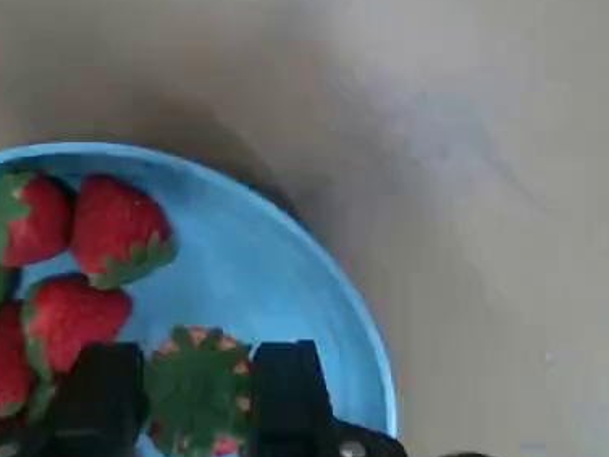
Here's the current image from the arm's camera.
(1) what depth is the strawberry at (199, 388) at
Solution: 14.4 cm
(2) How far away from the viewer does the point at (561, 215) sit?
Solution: 22.1 cm
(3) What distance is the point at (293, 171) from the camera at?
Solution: 21.2 cm
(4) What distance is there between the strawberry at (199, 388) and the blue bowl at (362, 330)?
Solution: 7.4 cm
